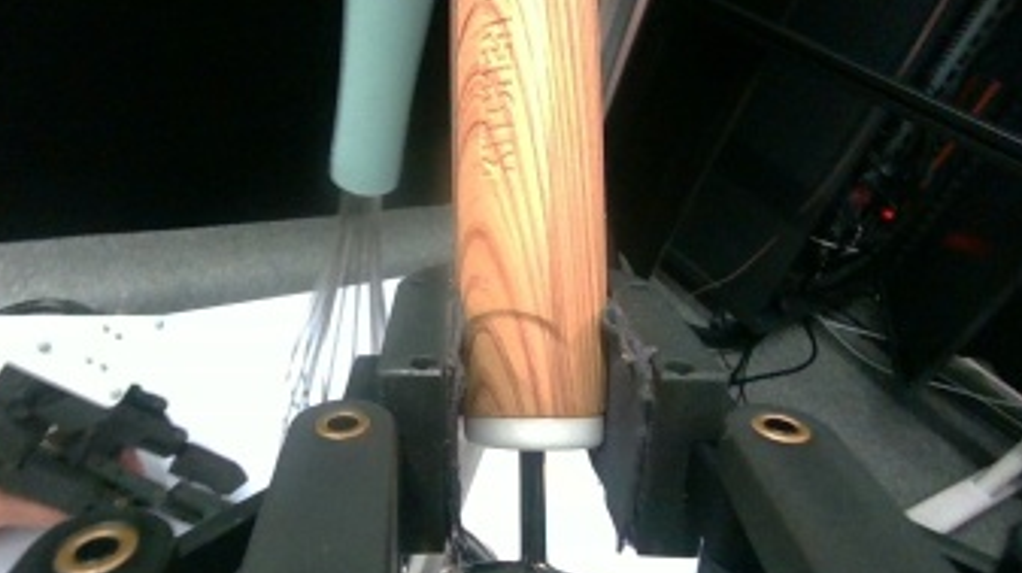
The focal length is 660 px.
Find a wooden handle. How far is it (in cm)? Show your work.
Position in the image: (526, 56)
Opposite edges: (457, 177), (602, 173)
Size in pixels = sqrt((602 - 457)^2 + (177 - 173)^2) = 145 px
True size: about 2.2 cm
Distance = focal length * true size / size in pixels = 660 * 2.2 / 145 = 10.0 cm
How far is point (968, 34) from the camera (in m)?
1.352
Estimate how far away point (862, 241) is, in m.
1.774
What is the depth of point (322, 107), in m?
1.462
